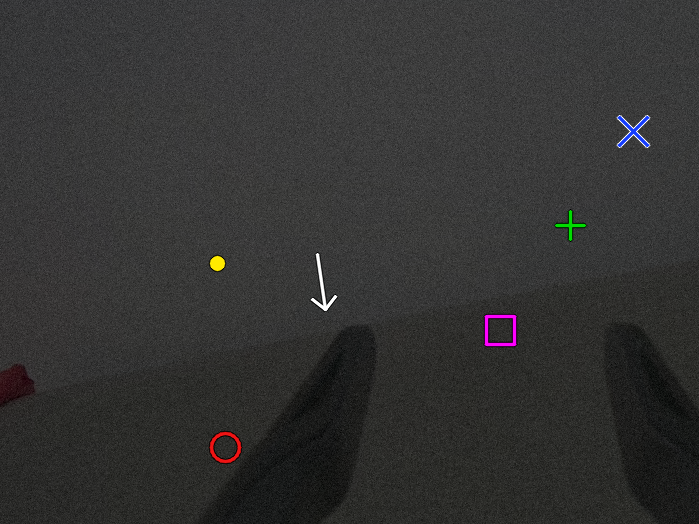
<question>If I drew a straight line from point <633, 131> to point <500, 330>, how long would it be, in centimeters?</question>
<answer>About 27.4 centimetres.</answer>
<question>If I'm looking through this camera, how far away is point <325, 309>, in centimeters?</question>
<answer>Roughly 70.7 centimetres from the viewpoint.</answer>
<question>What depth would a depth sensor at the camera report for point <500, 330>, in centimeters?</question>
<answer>About 40.1 centimetres.</answer>
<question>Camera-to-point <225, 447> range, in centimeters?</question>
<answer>Maybe 40.5 centimetres.</answer>
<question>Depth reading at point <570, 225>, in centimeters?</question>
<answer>Roughly 57.7 centimetres from the viewpoint.</answer>
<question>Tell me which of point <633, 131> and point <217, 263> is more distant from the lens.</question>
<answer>That's point <217, 263>.</answer>
